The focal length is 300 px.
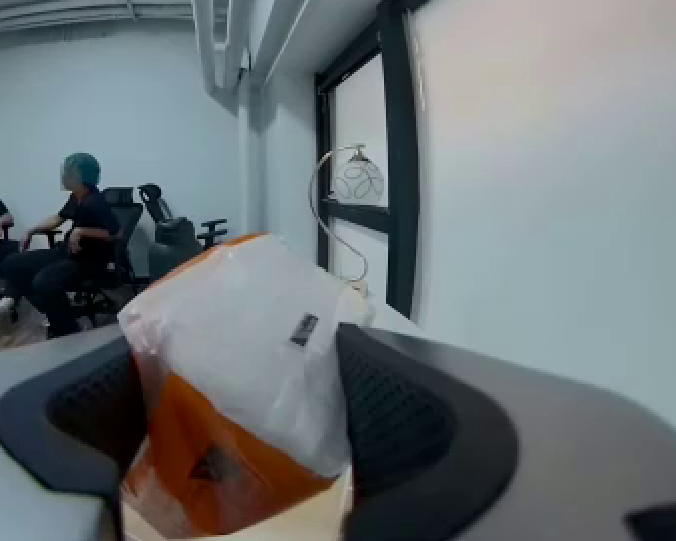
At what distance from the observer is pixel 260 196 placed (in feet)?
8.174

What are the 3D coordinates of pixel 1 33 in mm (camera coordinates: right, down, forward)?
(-3440, -2250, 1224)

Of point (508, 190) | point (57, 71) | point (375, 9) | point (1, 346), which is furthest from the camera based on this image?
point (57, 71)

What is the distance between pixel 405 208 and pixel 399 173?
0.132 meters

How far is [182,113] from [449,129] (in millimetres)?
2485

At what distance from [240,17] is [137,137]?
68.69 inches

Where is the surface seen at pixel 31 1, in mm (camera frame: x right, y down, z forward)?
(-2600, -2201, 1041)

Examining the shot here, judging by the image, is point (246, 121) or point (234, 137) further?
point (234, 137)

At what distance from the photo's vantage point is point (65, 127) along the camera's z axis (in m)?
1.895

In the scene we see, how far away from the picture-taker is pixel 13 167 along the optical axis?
1.763 m

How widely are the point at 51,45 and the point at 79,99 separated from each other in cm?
75.7

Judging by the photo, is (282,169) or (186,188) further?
(186,188)

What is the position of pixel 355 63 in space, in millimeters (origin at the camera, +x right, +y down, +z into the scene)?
(131, -982, 1269)

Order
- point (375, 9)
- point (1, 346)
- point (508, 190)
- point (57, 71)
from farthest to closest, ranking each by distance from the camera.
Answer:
point (57, 71) > point (1, 346) > point (375, 9) > point (508, 190)

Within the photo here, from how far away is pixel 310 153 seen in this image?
1.884 metres

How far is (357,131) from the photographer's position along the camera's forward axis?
1504 millimetres

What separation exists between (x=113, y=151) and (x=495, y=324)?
3.067 metres

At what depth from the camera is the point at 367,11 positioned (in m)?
0.986

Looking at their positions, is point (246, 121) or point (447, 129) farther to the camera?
point (246, 121)

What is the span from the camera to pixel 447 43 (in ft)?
2.760

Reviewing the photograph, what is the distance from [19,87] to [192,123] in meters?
1.953

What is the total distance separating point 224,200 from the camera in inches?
106.23

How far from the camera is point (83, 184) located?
4.980 ft
